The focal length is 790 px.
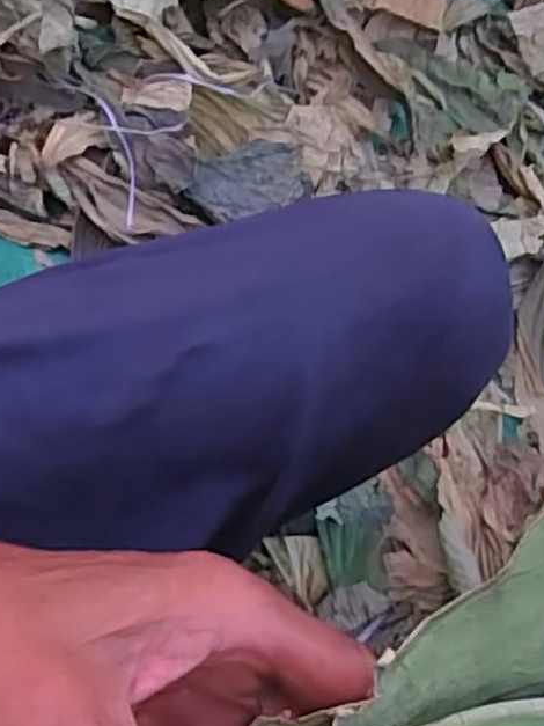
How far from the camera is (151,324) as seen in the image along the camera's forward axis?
0.27 m

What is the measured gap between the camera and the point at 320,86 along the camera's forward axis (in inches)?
28.02

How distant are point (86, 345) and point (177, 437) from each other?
4.4 cm

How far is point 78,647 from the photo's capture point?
0.567ft

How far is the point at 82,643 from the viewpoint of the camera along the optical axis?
17.4cm

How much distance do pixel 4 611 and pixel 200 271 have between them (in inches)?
5.55

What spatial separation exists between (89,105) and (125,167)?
0.244ft

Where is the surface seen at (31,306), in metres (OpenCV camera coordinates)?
(-0.085, -0.021, 0.284)

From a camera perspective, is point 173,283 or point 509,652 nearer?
point 509,652

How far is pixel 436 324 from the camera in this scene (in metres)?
0.27

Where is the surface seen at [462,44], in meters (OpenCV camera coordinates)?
(0.198, -0.332, 0.792)

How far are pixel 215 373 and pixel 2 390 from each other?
0.07 m

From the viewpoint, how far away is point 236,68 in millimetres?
696

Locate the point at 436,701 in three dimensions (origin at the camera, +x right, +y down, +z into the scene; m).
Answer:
(0.036, 0.072, 0.179)

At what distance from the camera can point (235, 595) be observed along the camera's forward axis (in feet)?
0.63

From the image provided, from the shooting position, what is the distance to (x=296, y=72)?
723 mm

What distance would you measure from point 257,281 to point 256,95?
0.48 m

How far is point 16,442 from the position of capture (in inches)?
10.73

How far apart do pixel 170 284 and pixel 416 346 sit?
3.48 inches
